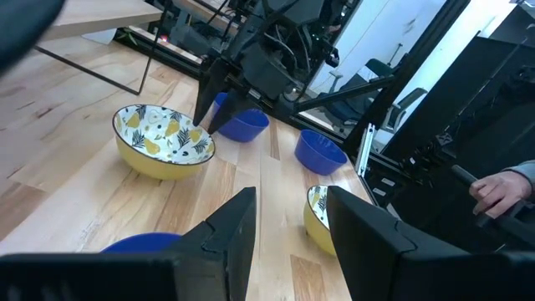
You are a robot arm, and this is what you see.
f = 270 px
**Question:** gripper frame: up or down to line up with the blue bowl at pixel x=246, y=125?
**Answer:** In the tool frame, pointing straight at the blue bowl at pixel x=246, y=125 requires the gripper to move down.

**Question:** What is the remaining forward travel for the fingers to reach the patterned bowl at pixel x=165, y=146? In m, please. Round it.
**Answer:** The patterned bowl at pixel x=165, y=146 is 0.25 meters ahead.

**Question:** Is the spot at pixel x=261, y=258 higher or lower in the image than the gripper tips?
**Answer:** The spot at pixel x=261, y=258 is lower in the image.

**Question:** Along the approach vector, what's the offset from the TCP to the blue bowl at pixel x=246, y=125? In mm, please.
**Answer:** 387 millimeters or so.

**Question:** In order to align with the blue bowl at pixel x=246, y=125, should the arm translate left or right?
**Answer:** The answer is left.

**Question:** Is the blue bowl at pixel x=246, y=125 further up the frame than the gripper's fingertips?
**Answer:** Yes.

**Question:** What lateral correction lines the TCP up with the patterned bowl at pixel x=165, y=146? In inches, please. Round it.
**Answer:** For the patterned bowl at pixel x=165, y=146: 6 inches to the left.

